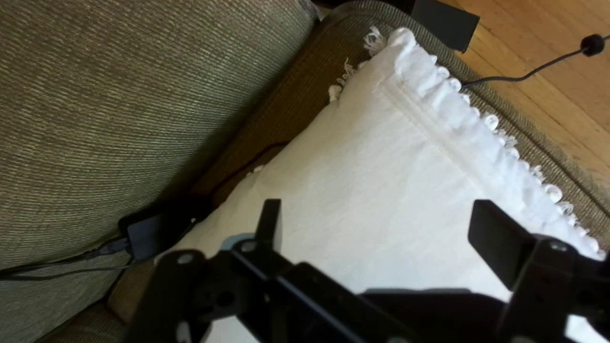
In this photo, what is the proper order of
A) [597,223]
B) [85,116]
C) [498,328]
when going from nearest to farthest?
[498,328] < [85,116] < [597,223]

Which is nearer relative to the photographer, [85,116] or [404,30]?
[85,116]

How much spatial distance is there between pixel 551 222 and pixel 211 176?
1.356 feet

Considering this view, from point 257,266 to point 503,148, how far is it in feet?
1.068

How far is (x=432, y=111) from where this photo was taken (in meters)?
0.323

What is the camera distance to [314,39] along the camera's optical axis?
0.435 metres

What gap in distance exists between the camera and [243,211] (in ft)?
1.157

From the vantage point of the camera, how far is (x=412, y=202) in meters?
0.305

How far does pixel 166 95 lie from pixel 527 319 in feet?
1.051

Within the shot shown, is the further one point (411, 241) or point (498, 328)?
point (411, 241)

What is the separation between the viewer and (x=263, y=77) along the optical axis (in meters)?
0.414

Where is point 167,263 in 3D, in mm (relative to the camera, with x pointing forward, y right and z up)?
(104, -42, -27)

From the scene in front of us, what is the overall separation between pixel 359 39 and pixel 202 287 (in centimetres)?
36.4

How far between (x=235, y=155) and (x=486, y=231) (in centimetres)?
39.4

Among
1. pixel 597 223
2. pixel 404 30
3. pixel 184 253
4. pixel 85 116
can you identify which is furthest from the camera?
pixel 597 223

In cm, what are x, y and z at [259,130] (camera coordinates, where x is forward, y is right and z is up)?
(47.3, -6.5, 5.8)

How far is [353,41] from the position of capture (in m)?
0.408

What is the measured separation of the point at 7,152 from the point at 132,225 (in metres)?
0.166

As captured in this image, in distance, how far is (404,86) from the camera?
0.331 m

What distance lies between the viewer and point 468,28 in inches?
30.42

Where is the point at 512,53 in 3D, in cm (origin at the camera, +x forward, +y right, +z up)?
(95.9, 56.1, 33.0)

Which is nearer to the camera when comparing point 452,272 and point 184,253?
point 184,253

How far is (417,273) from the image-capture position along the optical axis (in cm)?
29.8
